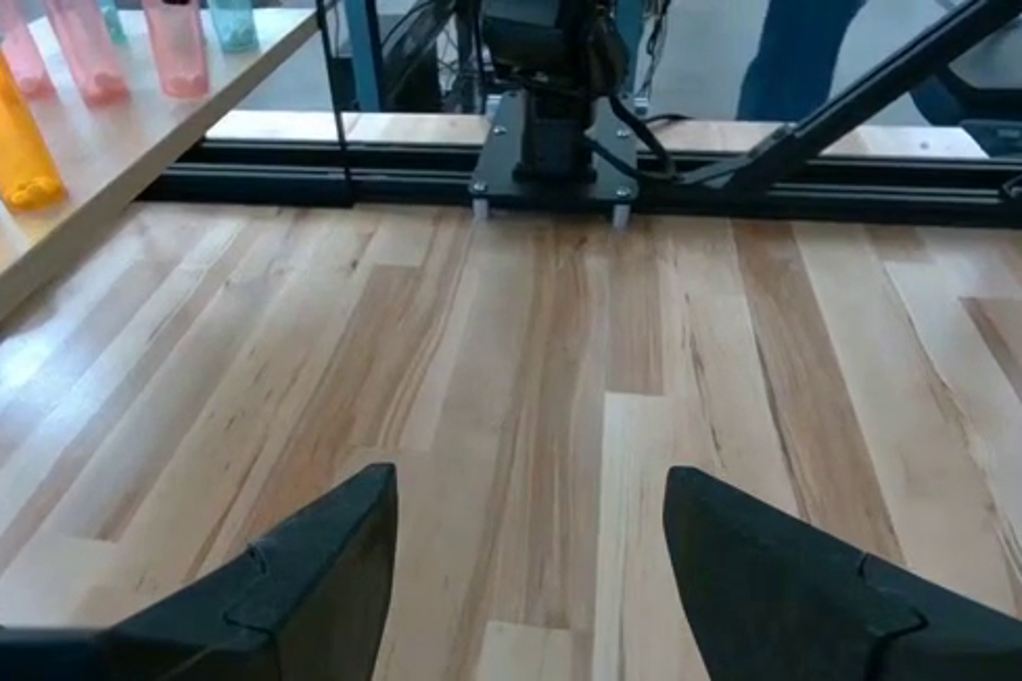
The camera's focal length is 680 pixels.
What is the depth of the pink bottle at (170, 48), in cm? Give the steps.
Physical span ≈ 2.7 cm
Opposite edges: (152, 51), (204, 43)
Span in pixels = √((204 - 152)² + (51 - 43)²) = 53 px
Distance = focal length × physical span / span in pixels = 680 × 2.7 / 53 = 34.6 cm
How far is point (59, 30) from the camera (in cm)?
31.5
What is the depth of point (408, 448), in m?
0.364
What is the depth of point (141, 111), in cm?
33.5
